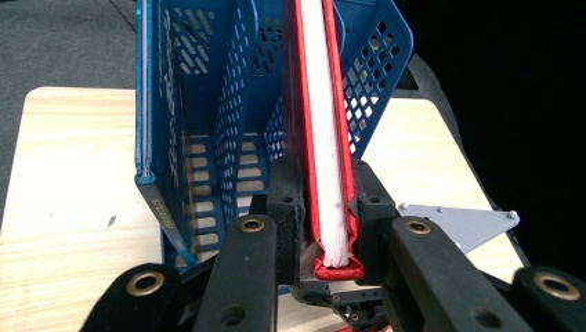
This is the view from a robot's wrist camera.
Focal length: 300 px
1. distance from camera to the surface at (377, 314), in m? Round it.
The surface at (377, 314) sits about 0.23 m away.
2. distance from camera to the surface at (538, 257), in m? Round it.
The surface at (538, 257) sits about 1.22 m away.
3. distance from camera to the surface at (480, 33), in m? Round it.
The surface at (480, 33) sits about 1.40 m away.
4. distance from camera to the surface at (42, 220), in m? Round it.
The surface at (42, 220) sits about 0.36 m away.
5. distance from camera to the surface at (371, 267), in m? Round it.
The surface at (371, 267) sits about 0.08 m away.
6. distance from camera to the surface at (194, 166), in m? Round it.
The surface at (194, 166) sits about 0.45 m away.
